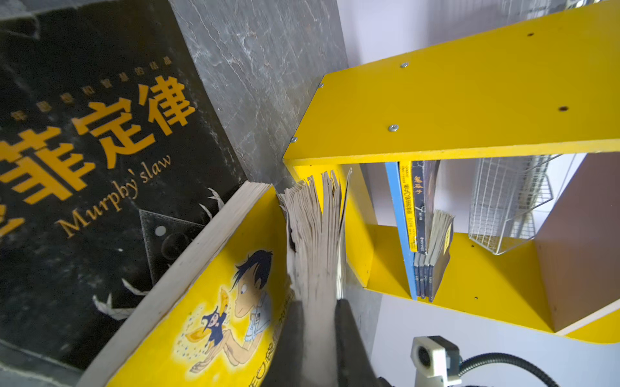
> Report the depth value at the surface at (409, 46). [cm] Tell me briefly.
The surface at (409, 46) lies at roughly 47.1cm from the camera.
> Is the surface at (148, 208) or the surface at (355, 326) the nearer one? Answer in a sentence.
Checking the surface at (148, 208) against the surface at (355, 326), the one with less depth is the surface at (355, 326).
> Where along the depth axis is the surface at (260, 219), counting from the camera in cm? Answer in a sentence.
The camera sees the surface at (260, 219) at a depth of 17.4cm.
